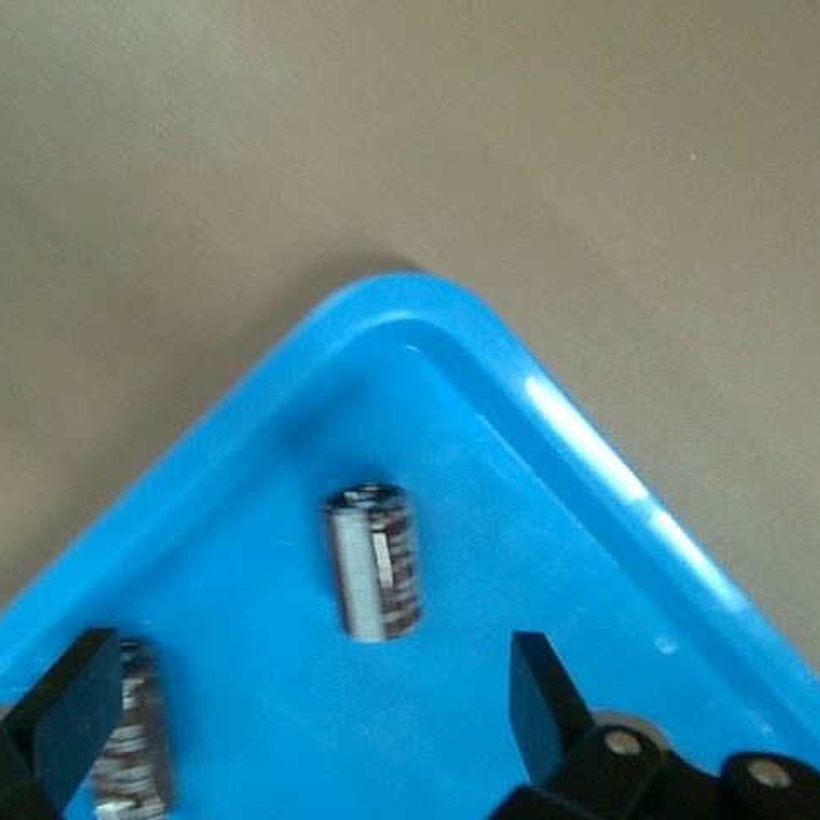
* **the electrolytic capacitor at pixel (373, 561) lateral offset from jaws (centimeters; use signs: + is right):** 1.5
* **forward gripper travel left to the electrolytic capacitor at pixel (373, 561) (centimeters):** 5.5
